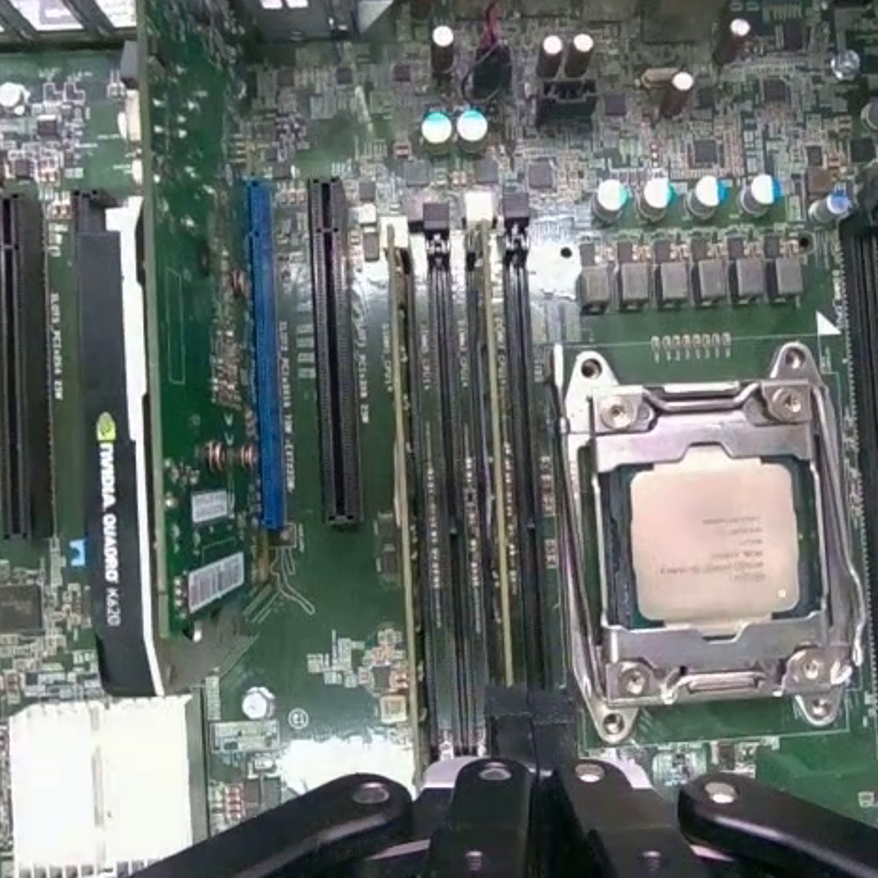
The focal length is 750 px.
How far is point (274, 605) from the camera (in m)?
0.196
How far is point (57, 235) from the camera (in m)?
0.199
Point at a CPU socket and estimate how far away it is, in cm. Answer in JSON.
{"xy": [712, 590], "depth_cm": 19.3}
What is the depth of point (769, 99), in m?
0.206
